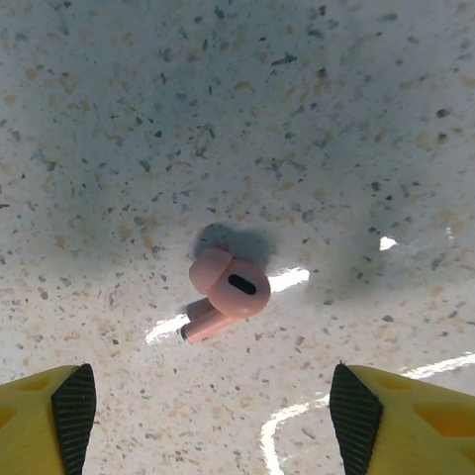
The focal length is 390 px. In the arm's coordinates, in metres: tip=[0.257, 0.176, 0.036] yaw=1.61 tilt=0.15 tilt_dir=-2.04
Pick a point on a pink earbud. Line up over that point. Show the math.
Pink earbud: pixel (225, 292)
Where the gripper would land: (221, 327)
Gap right in the image ≈ 0.002 m
Gap up in the image ≈ 0.015 m
Image right, in the arm's axes = (cos(yaw), sin(yaw)) = (cos(1.61), sin(1.61)) = (-0.039, 0.999)
Image up, in the arm's axes = (-sin(yaw), cos(yaw)) = (-0.999, -0.039)
Move = gap right * image right + gap up * image up = 0.002 * (-0.039, 0.999) + 0.015 * (-0.999, -0.039) = (-0.015, 0.001) m
Target = tip + move = (0.257, 0.176) + (-0.015, 0.001) = (0.242, 0.177) m
Length of the move = sqrt((-0.015)^2 + 0.001^2) = 0.015 m
Lined up before the move (within 0.02 m)? 0.015 < 0.02, so yes
